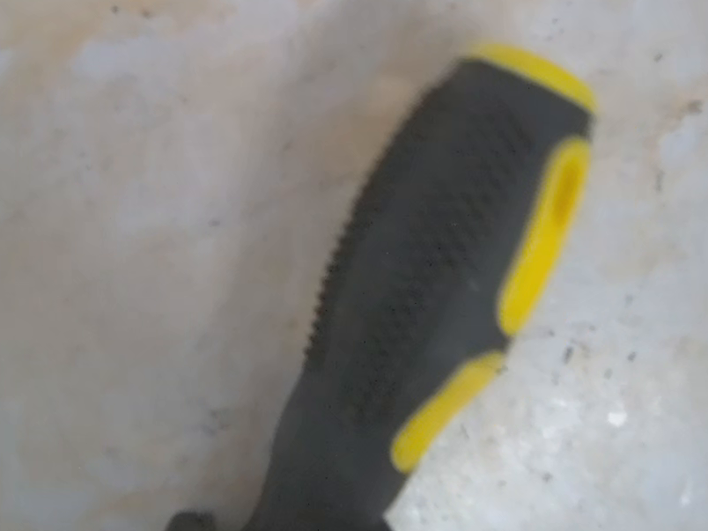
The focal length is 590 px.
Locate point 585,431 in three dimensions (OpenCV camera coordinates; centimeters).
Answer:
(3.6, 2.4, 10.6)

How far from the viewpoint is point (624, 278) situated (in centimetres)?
10.0

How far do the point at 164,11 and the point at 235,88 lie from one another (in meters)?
0.01

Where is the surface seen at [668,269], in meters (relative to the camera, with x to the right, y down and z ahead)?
(0.047, 0.000, 0.102)

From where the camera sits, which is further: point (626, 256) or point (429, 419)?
point (626, 256)

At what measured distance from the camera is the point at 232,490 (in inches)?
3.70

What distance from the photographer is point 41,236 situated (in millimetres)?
78

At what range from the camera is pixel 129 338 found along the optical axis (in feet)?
0.28

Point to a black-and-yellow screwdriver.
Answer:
[448,255]

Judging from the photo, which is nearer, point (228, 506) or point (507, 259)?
point (507, 259)

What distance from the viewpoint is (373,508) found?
8.0 cm

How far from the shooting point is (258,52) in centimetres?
7.9

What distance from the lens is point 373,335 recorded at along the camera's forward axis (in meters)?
0.07

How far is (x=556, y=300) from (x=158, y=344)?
0.06 m

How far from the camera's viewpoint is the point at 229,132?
80 mm

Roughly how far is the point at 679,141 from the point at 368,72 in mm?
48
